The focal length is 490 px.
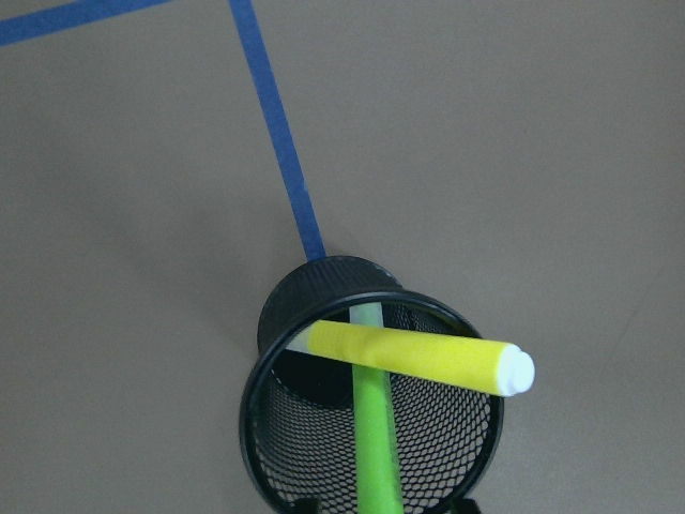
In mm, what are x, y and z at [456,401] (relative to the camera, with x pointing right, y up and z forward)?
(46, -59, 201)

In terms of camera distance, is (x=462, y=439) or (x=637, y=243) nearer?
(x=462, y=439)

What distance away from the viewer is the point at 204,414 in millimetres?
253

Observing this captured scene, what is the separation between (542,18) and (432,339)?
182 millimetres

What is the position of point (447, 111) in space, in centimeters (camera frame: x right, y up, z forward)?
(5.3, 7.2, 24.7)

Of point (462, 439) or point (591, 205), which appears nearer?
point (462, 439)

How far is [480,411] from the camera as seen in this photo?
0.595 ft

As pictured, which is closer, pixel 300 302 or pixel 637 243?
pixel 300 302

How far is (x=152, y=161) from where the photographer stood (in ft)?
0.759

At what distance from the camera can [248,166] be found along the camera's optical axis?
23.8 cm

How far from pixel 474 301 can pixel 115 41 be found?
0.215 metres

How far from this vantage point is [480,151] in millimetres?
253

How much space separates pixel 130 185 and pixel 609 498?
323mm

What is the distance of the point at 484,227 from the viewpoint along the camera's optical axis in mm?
259

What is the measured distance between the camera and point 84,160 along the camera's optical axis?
227 mm

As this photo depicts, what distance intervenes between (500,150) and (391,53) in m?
0.074

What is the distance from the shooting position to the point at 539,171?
259 mm
